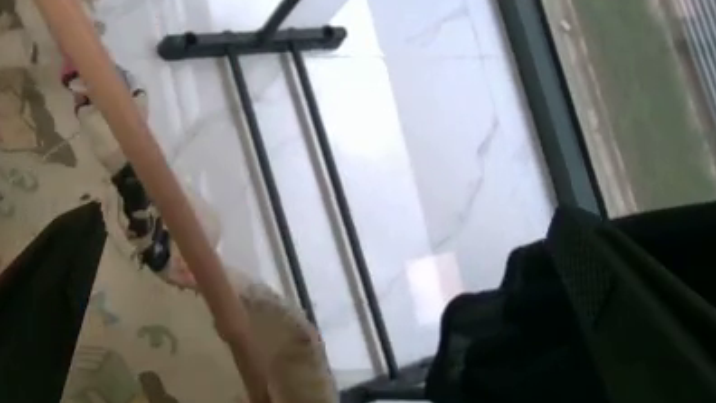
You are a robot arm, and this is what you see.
Question: Depth estimate for the point at (197, 145), please.
A) 1.93 m
B) 1.07 m
C) 0.60 m
D) 0.33 m
Answer: B

Question: Depth estimate for the point at (333, 167), please.
A) 1.93 m
B) 1.22 m
Answer: B

Question: Depth estimate for the point at (225, 174), please.
A) 1.09 m
B) 0.12 m
C) 0.25 m
D) 0.52 m
Answer: A

Question: Depth estimate for the point at (328, 80), please.
A) 2.33 m
B) 7.89 m
C) 4.29 m
D) 1.27 m
Answer: D

Question: Depth estimate for the point at (386, 28), please.
A) 0.70 m
B) 1.39 m
C) 1.96 m
D) 0.99 m
Answer: B

Question: Depth estimate for the point at (250, 91), please.
A) 1.16 m
B) 0.57 m
Answer: A

Question: The point at (333, 167) is how far from the point at (328, 80)?
A) 0.04 m
B) 0.09 m
C) 0.02 m
D) 0.19 m
Answer: D

